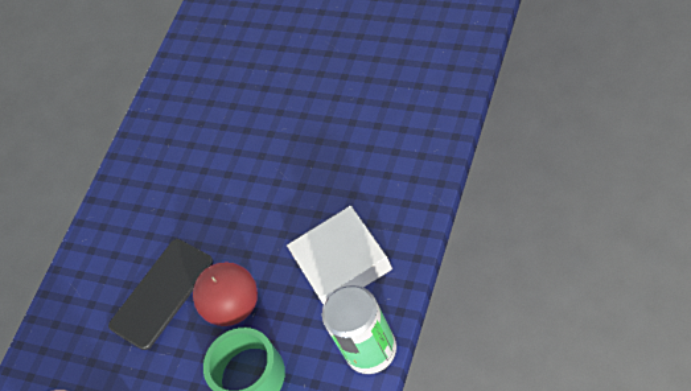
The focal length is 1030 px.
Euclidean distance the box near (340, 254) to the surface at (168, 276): 0.8 feet
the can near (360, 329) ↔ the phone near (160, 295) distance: 1.1 feet
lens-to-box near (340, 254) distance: 4.4 feet
